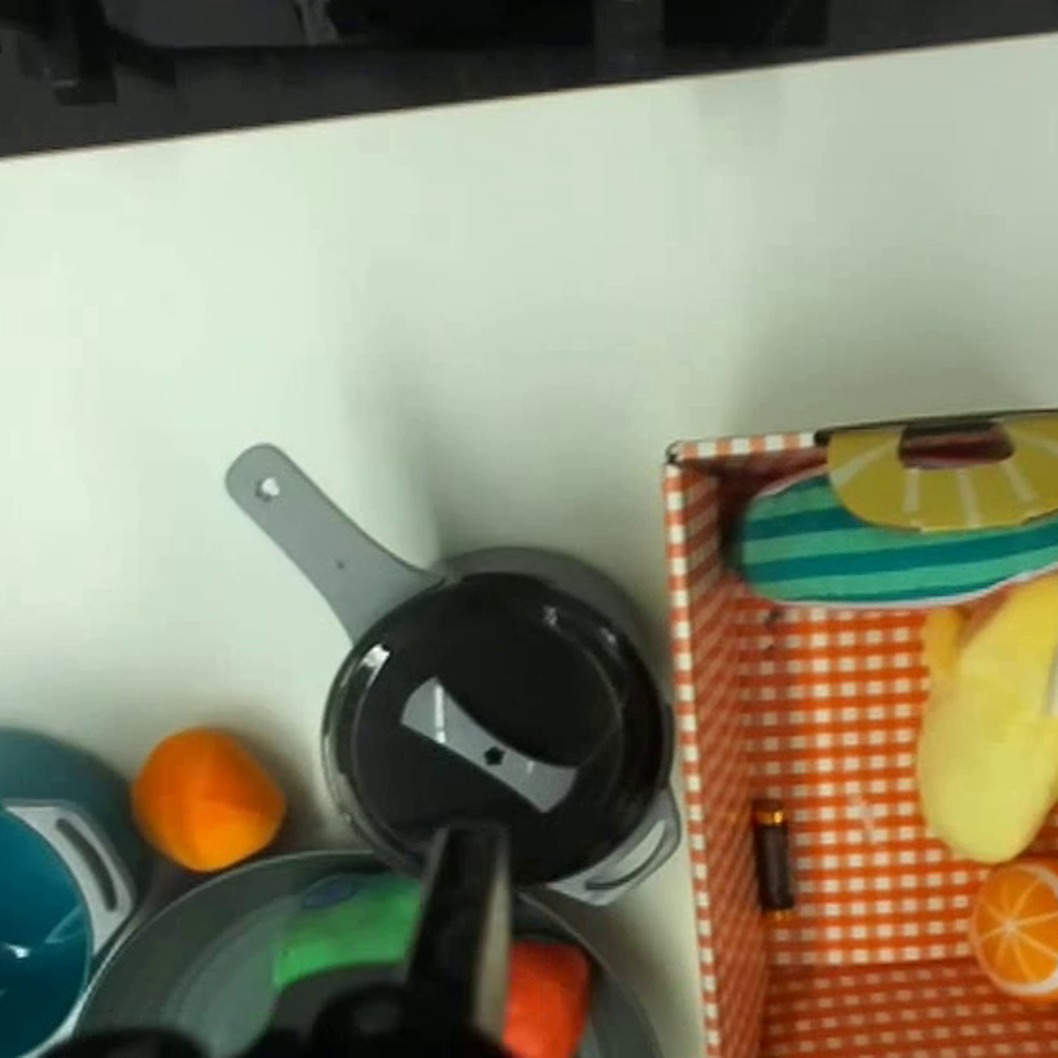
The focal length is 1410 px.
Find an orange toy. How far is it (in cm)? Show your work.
Pixel: (207, 792)
Endpoints: (153, 751), (256, 854)
Size in pixels = √((256 − 153)² + (854 − 751)²) = 146 px
Real size ≈ 5.6 cm
Distance from the camera = focal length × real size ÷ size in pixels = 1410 × 5.6 ÷ 146 = 54.1 cm
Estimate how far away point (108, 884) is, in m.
0.503
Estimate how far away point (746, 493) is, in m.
0.508
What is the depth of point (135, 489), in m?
0.543
